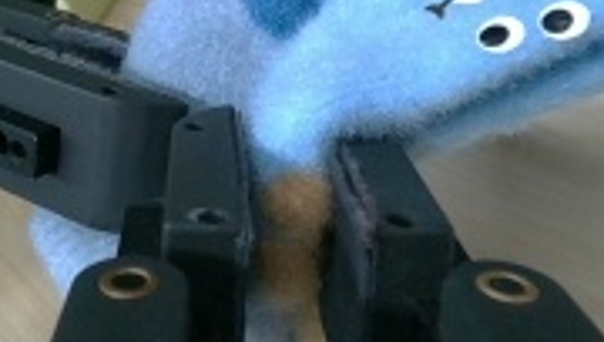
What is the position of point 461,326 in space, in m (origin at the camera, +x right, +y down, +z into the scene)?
(0.013, 0.013, 0.066)

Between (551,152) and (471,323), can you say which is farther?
(551,152)

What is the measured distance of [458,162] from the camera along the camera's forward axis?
204 millimetres

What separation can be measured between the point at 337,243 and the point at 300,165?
0.012 meters

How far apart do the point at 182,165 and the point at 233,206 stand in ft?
0.038

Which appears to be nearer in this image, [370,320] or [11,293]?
[370,320]

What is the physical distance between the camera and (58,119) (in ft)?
0.384

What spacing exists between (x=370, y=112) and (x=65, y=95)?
0.169 ft

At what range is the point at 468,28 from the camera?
3.68 inches

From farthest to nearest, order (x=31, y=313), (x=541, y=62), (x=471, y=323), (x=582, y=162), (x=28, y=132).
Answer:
(x=31, y=313)
(x=582, y=162)
(x=28, y=132)
(x=541, y=62)
(x=471, y=323)

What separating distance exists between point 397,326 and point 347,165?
0.022 meters

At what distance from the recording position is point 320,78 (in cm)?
9.8

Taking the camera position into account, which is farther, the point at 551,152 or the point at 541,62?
the point at 551,152

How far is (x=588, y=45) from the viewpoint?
94mm

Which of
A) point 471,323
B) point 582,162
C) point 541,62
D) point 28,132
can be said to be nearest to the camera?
point 471,323

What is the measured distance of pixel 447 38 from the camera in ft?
0.308

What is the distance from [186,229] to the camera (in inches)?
2.82

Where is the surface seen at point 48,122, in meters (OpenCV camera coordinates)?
(-0.043, -0.008, 0.118)

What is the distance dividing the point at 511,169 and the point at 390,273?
0.428 ft

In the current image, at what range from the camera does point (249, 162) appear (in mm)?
99

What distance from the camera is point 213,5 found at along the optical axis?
11.1 cm

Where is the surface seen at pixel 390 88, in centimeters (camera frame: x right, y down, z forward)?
(1.1, -1.1, 9.4)
